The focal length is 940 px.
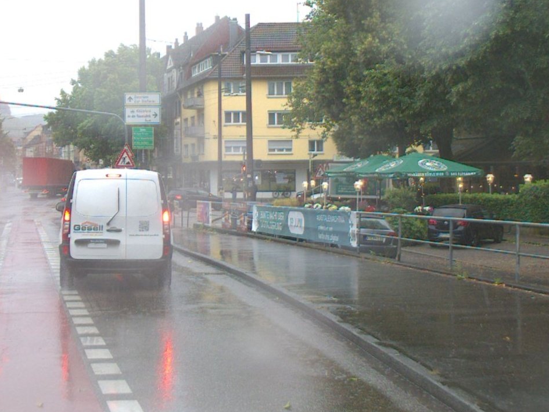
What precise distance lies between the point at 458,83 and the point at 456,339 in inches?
563

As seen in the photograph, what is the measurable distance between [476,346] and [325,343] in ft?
4.92

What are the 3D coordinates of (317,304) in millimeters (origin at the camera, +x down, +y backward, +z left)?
(1176, -11937, -535)

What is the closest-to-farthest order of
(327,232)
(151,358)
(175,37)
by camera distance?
(151,358)
(327,232)
(175,37)

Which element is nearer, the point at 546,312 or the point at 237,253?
the point at 546,312

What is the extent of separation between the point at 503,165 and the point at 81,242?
146 feet

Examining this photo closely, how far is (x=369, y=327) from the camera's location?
9.78 m

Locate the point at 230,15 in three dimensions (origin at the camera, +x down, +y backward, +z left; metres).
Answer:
(-8.70, -44.93, 2.10)

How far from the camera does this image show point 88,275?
44.6ft

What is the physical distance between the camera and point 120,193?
539 inches

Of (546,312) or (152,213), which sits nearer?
(546,312)

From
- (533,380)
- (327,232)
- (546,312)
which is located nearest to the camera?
(533,380)

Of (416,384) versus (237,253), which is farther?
(237,253)

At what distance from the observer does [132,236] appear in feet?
44.9

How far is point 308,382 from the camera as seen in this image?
765 cm

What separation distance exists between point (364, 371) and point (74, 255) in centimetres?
670

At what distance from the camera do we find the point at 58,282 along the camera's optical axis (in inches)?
533

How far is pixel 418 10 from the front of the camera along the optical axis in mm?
24438

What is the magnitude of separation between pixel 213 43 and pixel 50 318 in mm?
35224

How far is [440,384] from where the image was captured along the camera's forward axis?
23.6 ft

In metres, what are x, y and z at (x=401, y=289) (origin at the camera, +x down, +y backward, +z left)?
(1.09, -13.20, -1.73)

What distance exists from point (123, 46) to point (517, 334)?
1487 inches

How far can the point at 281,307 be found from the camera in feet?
40.3
